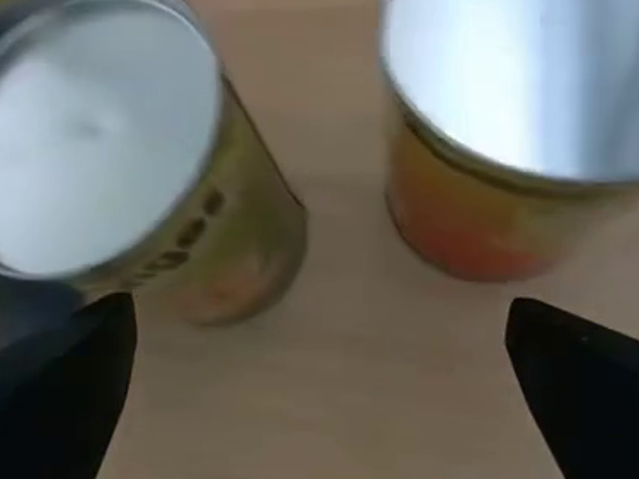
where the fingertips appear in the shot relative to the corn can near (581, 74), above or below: Below.
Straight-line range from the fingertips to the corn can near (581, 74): 6.2 cm.
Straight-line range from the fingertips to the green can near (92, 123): 6.3 cm.
